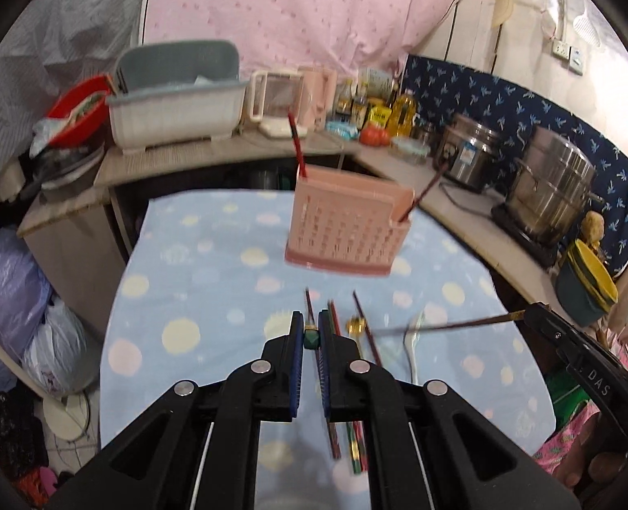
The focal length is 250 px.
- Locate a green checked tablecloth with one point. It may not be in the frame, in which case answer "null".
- null
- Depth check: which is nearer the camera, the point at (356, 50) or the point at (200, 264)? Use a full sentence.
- Between the point at (356, 50) and the point at (200, 264), the one that comes first in depth is the point at (200, 264).
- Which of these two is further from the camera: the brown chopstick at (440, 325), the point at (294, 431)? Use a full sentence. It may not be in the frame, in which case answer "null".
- Between the point at (294, 431) and the brown chopstick at (440, 325), the one that lies farther from the camera is the brown chopstick at (440, 325).
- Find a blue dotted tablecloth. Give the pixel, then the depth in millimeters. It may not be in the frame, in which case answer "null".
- (187, 273), 349 mm
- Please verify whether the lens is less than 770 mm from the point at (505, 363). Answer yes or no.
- yes
